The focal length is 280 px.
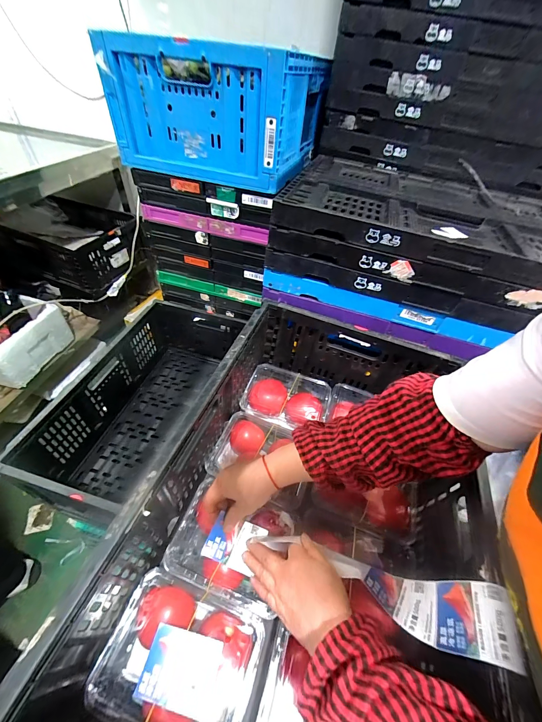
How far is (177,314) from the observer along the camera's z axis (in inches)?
36.22

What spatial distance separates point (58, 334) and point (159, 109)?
885 millimetres

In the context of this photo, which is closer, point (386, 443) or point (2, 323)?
point (386, 443)

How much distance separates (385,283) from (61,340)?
3.943 feet

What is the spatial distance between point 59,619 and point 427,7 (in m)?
0.968

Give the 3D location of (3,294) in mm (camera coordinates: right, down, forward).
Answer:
(-965, -241, 1020)

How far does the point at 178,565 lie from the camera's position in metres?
0.397

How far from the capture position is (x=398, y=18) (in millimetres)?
491

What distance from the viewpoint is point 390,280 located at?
478 mm

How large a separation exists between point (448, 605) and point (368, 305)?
42.8cm

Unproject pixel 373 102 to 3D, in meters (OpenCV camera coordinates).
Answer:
(0.219, -0.552, 0.603)

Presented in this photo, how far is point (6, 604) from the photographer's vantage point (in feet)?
2.699

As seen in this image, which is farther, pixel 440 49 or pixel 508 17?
pixel 440 49

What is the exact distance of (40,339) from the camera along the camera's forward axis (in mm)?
1024

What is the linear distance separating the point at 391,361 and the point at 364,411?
0.264 m

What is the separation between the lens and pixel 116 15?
877 millimetres

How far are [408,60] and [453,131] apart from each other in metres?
0.163

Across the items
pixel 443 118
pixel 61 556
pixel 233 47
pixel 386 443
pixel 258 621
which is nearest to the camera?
pixel 386 443

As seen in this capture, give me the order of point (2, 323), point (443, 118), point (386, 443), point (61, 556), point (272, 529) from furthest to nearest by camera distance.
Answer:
point (2, 323), point (61, 556), point (443, 118), point (272, 529), point (386, 443)

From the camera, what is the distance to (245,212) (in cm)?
67.5

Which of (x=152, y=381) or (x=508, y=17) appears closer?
(x=508, y=17)

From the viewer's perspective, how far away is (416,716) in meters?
0.208

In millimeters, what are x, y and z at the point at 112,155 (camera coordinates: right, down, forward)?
(-605, -788, 1079)
